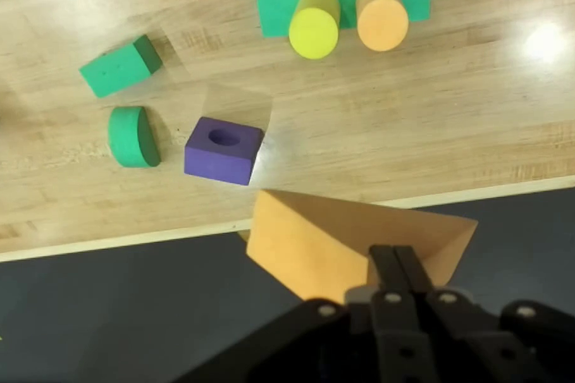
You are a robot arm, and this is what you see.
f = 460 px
Based on the photo, the length of the partly hidden green block at (123, 67) is estimated at 3.2 inches.
Comparing the orange block at (314, 234) with the partly hidden green block at (123, 67), the nearer to the camera is the orange block.
